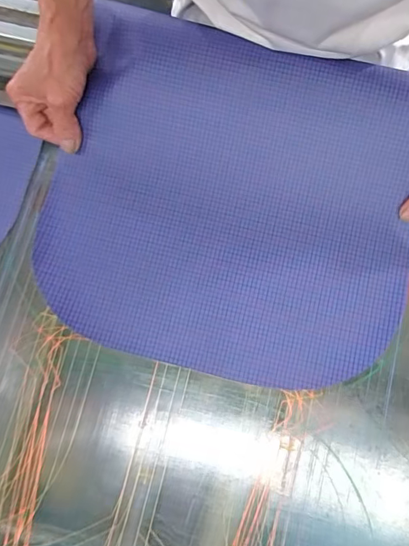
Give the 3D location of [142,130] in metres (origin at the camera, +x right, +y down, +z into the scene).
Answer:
(-0.063, -0.151, 0.456)

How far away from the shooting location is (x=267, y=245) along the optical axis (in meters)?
0.45

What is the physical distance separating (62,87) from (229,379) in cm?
31.9

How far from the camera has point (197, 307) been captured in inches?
17.98

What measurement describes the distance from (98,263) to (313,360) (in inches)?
9.32

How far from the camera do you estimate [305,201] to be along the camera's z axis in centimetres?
44.0

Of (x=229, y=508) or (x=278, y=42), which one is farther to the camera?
(x=229, y=508)

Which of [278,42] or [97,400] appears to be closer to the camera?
[278,42]

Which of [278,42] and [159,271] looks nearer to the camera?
[278,42]

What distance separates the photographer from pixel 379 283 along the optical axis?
0.43 metres

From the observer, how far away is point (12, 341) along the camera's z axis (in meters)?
0.47

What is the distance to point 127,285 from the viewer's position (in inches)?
18.30

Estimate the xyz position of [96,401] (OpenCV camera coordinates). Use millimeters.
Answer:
(-99, 118, 456)

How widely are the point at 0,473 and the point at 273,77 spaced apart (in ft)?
1.50

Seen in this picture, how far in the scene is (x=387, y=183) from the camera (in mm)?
418

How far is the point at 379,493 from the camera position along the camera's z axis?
0.41 meters

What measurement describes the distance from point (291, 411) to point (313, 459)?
1.83 inches

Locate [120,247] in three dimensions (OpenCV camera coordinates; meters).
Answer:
(-0.084, -0.030, 0.470)

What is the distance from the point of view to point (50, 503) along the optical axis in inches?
17.92

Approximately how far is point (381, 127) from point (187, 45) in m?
0.21

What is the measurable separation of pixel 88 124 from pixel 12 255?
0.15 metres
